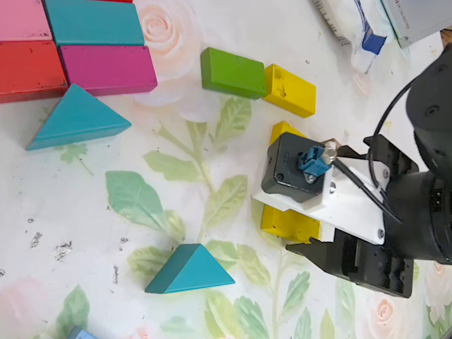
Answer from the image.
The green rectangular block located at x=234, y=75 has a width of 0.033 m.
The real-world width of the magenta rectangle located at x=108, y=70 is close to 0.031 m.
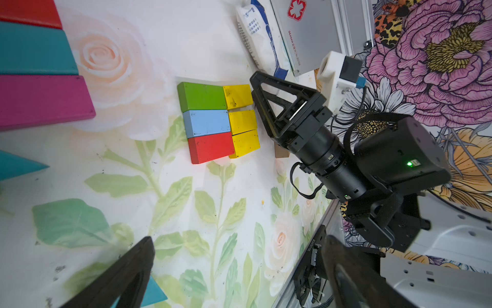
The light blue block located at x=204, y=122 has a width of 0.028 m.
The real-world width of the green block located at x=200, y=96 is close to 0.029 m.
